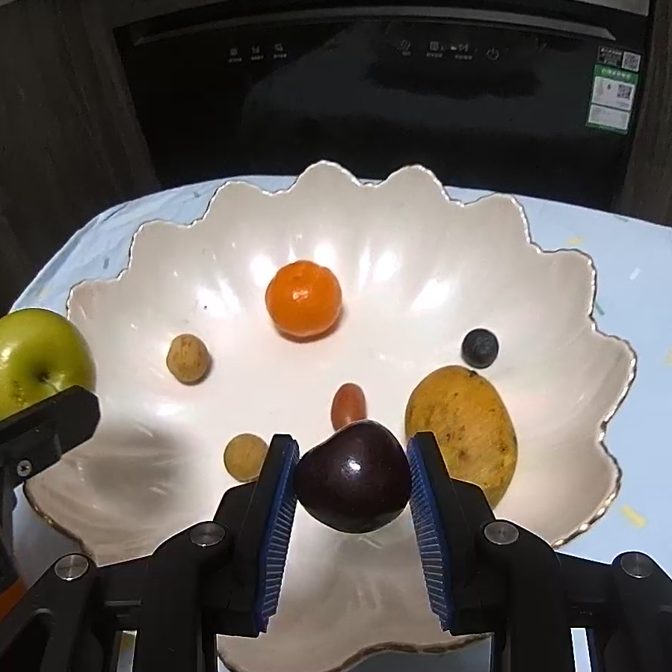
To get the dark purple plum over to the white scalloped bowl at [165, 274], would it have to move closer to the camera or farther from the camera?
Farther
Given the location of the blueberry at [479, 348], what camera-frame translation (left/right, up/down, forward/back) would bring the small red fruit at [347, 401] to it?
Right by 7.0 cm, up by 2.5 cm, forward by 1.8 cm
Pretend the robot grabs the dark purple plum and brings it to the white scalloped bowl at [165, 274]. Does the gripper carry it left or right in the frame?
Left
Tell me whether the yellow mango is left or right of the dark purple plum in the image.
Right
